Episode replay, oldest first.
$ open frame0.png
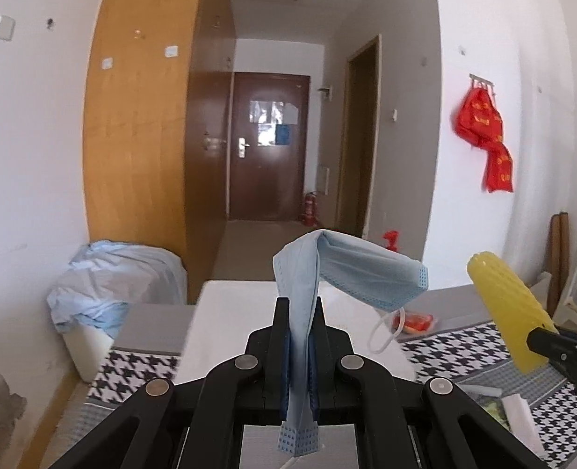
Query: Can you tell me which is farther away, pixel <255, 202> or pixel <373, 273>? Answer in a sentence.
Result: My answer is pixel <255, 202>.
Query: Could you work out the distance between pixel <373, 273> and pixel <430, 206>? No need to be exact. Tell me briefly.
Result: roughly 1.5m
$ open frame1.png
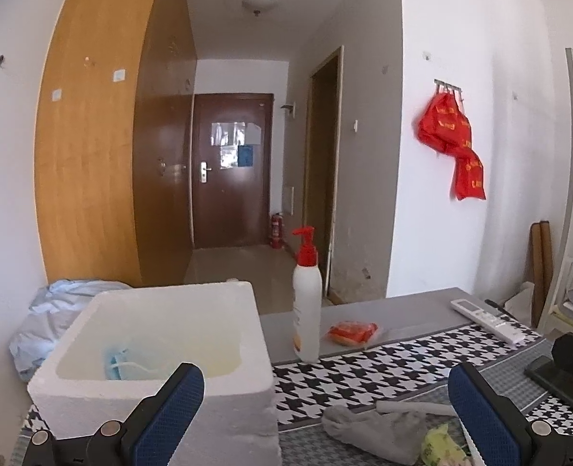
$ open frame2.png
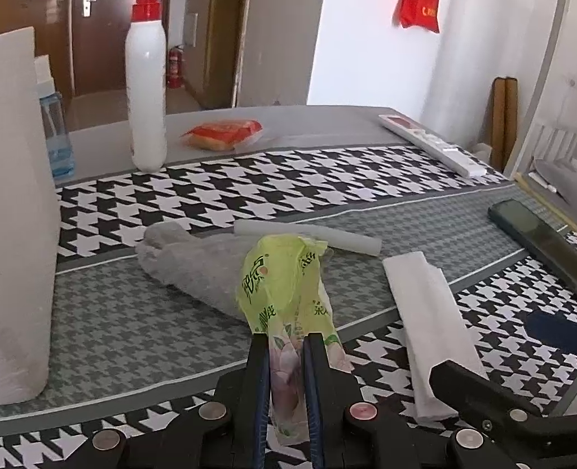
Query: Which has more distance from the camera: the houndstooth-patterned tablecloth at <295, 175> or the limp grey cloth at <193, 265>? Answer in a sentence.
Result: The houndstooth-patterned tablecloth is more distant.
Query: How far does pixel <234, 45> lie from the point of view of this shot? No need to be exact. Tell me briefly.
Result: 2.4m from the camera.
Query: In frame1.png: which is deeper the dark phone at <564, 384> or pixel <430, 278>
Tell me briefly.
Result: Pixel <430, 278>, by depth.
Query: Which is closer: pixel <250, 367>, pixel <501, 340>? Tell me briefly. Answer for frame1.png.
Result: Closer: pixel <250, 367>
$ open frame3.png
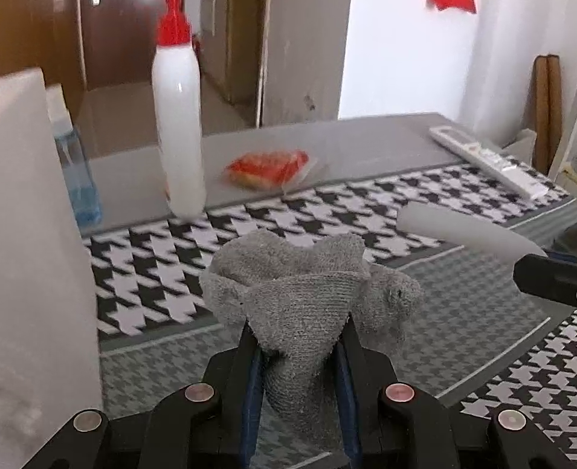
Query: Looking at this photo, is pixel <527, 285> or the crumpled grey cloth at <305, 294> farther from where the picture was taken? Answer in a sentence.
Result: Pixel <527, 285> is the more distant one.
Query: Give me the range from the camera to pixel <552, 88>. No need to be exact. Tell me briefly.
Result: Around 1.7m.
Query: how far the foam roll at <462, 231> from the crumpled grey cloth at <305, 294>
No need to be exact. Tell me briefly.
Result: Looks like 0.1m.
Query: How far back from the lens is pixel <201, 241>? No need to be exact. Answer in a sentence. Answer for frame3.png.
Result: The camera is 0.3m from pixel <201, 241>.
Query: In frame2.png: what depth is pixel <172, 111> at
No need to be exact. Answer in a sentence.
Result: Its depth is about 2.6m.
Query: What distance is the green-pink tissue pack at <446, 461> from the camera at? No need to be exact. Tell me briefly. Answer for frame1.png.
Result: Approximately 0.2m.
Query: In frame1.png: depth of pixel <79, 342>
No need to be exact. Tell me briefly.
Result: Around 0.2m.
